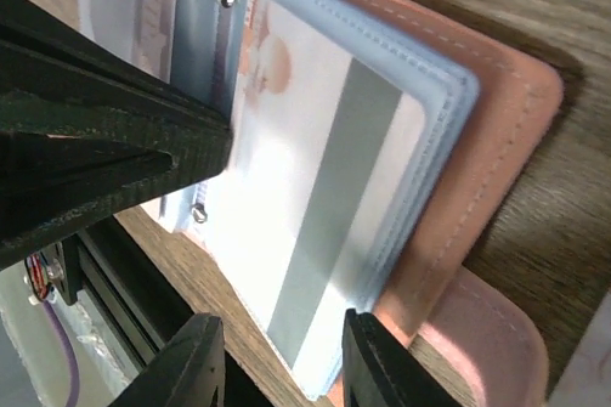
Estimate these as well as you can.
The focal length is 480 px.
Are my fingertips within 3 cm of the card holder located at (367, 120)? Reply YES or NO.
NO.

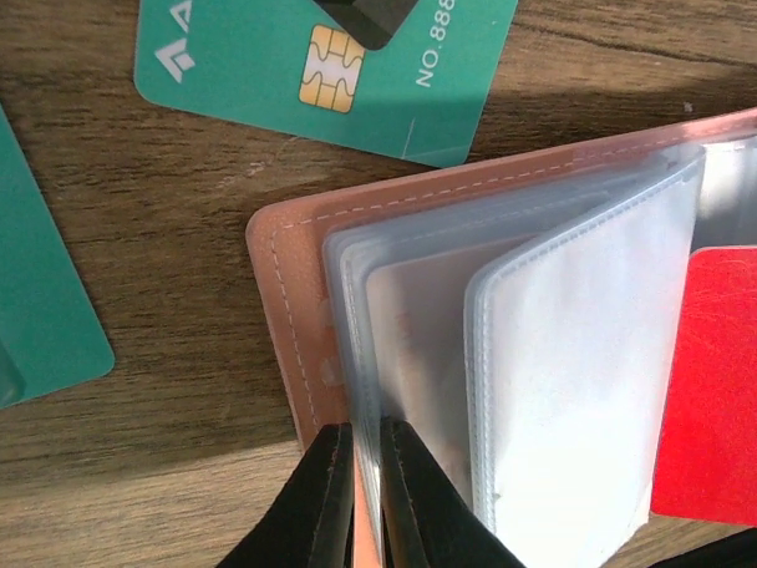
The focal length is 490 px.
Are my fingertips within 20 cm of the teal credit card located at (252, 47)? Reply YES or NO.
YES.

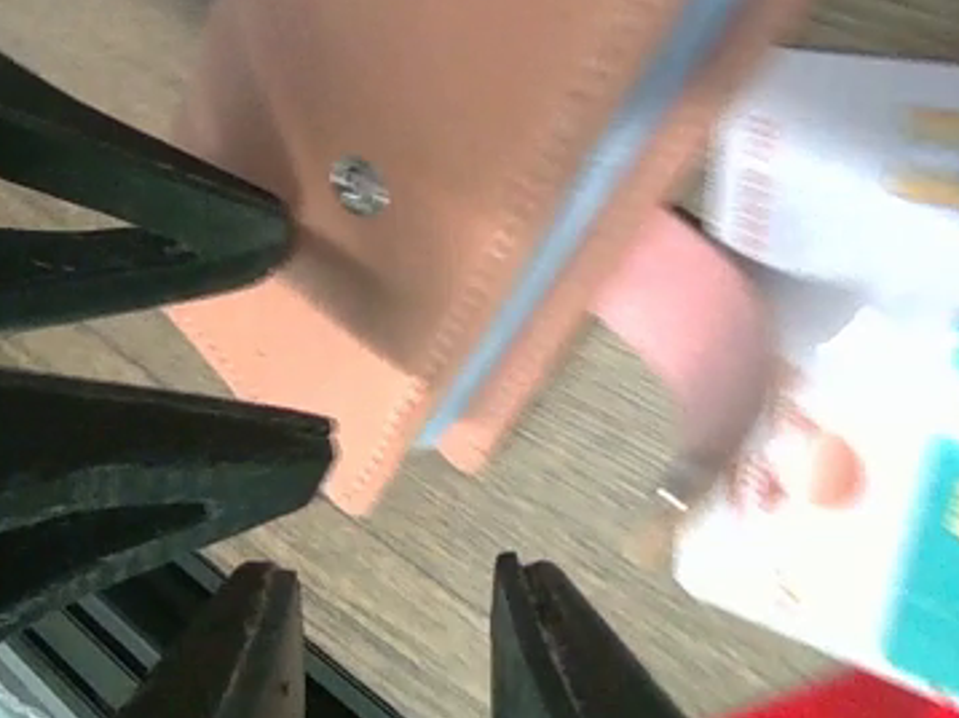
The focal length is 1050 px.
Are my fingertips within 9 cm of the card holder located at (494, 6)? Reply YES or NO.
YES.

